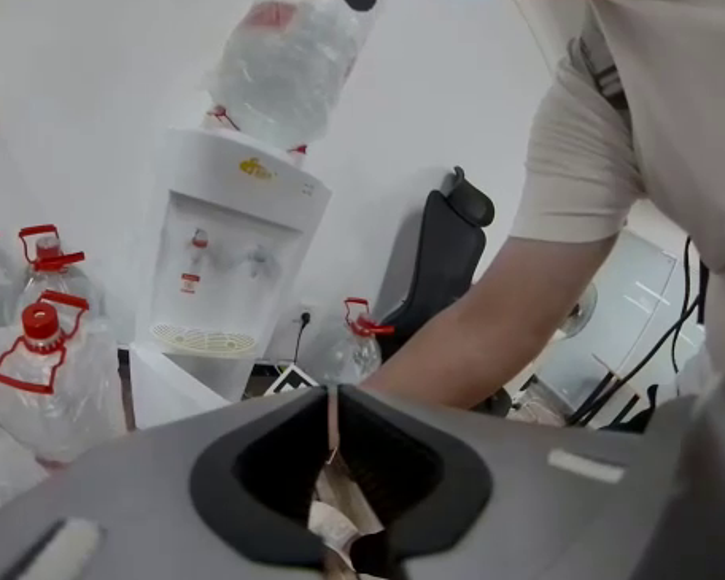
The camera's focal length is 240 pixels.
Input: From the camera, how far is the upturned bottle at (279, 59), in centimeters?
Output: ~28.1 cm
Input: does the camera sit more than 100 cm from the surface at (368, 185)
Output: no
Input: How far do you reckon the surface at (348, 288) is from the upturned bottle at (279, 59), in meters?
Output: ~0.763 m
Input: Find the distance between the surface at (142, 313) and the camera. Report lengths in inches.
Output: ~13.4 in
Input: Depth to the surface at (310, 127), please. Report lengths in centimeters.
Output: ~41.5 cm
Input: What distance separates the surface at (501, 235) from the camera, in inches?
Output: ~50.6 in
